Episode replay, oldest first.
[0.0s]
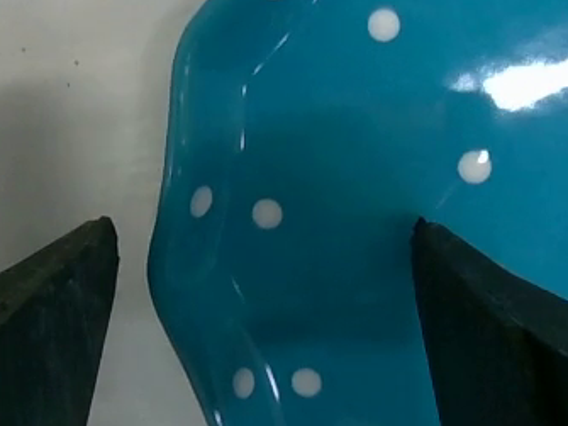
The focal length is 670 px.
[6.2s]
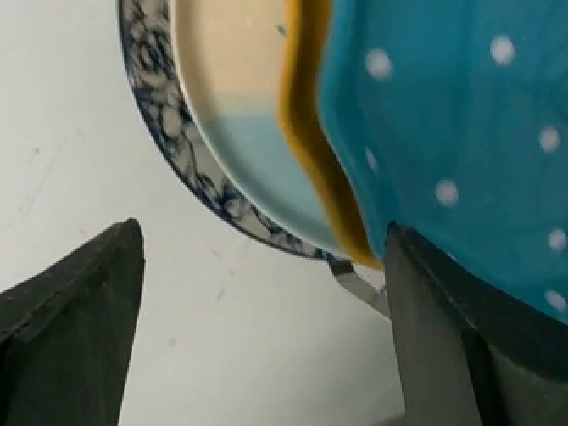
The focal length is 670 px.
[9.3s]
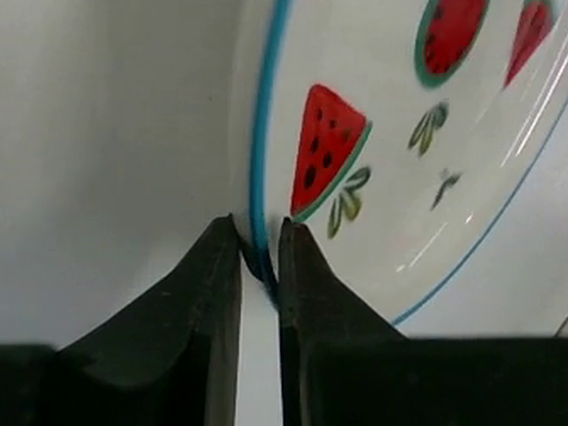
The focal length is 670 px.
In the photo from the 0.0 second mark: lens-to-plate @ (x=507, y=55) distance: 13.5 centimetres
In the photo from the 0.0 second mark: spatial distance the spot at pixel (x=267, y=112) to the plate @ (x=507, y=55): 5.3 centimetres
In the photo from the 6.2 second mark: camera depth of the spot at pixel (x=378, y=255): 20.3 centimetres
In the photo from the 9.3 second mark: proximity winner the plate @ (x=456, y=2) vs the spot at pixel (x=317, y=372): the spot at pixel (x=317, y=372)
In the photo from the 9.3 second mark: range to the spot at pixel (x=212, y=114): 19.8 centimetres
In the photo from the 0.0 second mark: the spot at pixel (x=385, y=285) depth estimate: 15.2 centimetres
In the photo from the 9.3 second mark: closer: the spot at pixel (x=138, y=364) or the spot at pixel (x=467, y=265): the spot at pixel (x=138, y=364)
